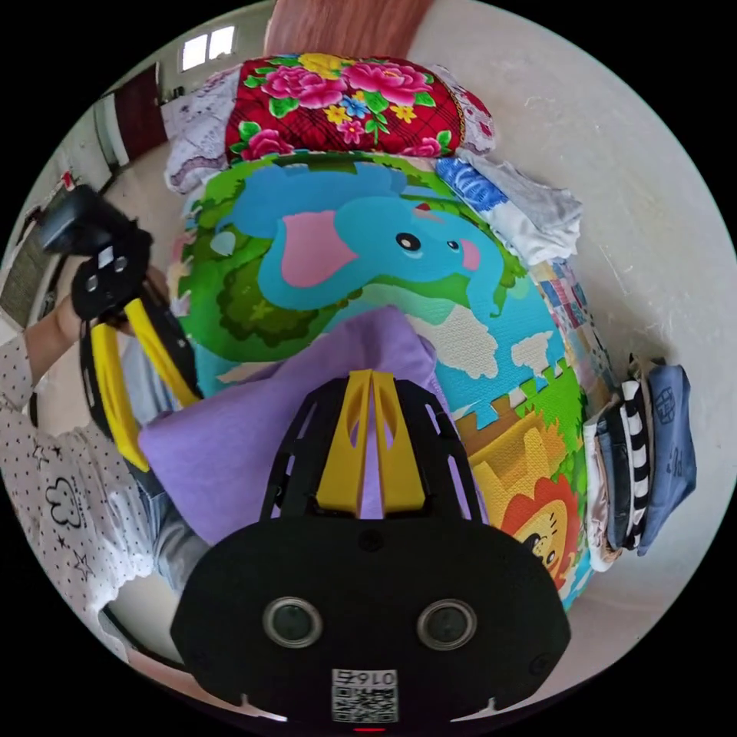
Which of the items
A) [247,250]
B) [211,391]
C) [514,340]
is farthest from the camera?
[514,340]

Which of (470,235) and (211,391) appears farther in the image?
(470,235)

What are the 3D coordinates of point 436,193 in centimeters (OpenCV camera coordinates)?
(20.4, -56.6, 50.6)

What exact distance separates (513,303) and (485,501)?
448mm

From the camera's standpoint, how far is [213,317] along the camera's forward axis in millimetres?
300

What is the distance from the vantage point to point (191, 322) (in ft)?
0.958

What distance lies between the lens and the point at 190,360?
278mm

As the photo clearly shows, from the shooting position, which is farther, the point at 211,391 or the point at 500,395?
the point at 500,395

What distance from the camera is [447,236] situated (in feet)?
1.494

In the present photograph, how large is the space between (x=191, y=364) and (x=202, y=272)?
7.42 inches

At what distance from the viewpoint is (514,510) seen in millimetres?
316

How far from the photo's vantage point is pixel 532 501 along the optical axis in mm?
329

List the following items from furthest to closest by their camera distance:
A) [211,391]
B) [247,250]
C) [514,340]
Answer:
[514,340] → [247,250] → [211,391]

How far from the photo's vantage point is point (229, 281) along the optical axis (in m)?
0.319

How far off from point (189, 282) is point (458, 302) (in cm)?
53.8

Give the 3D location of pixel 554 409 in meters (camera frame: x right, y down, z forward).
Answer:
(0.437, 0.075, 0.399)

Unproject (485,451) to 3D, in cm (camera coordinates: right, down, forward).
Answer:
(20.1, 12.7, 33.3)

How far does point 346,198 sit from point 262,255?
260 mm

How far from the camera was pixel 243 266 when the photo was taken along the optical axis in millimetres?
330

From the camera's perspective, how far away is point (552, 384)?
0.415m

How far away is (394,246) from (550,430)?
53.2 cm

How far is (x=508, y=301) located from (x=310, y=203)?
520 millimetres

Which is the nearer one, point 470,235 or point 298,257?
point 298,257
